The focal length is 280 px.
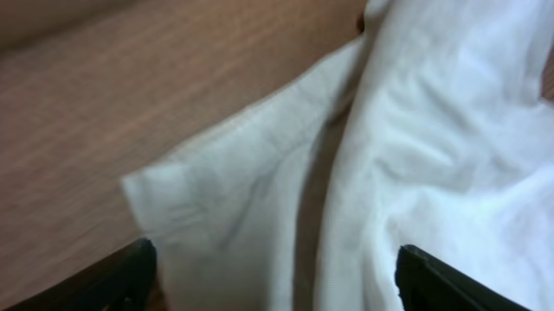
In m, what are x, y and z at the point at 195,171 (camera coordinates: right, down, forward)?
(-0.044, 0.008, 0.149)

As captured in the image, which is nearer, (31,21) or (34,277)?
(34,277)

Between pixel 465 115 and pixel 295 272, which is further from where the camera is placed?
pixel 465 115

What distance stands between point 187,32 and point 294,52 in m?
0.070

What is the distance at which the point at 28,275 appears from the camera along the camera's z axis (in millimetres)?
123

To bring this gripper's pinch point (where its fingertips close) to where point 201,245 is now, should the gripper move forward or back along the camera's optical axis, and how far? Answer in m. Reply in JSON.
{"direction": "forward", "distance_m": 0.042}

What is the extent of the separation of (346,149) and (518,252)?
11.5 centimetres

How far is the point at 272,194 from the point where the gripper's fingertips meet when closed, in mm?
57

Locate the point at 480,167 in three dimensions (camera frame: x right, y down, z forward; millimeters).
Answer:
(121, 6, 167)

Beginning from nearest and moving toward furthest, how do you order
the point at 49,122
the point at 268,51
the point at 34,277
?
the point at 34,277, the point at 49,122, the point at 268,51

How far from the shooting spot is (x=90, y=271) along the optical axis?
0.068 meters

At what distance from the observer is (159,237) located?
13.6cm

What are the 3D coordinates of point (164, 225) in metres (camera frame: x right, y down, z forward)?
(-0.056, 0.034, 0.138)

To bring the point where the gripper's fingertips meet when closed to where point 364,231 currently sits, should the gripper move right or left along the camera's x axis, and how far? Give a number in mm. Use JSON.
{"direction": "right", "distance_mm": 47}

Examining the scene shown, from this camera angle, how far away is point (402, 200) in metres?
0.159

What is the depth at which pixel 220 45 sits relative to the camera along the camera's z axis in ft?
0.585

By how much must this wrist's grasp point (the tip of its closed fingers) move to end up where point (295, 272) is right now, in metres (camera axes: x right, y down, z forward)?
(0.010, 0.024, 0.044)

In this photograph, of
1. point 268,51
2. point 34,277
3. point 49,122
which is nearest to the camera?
point 34,277

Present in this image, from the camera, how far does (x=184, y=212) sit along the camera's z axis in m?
0.141

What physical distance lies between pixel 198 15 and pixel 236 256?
15.3 centimetres

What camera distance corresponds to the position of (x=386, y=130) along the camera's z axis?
0.524 ft

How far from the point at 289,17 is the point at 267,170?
0.112 metres

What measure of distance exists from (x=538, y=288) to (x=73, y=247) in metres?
0.241

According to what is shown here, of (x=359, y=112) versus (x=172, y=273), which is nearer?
(x=172, y=273)

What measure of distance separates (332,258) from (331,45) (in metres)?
0.137

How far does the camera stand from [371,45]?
196 mm

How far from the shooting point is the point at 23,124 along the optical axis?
0.144m
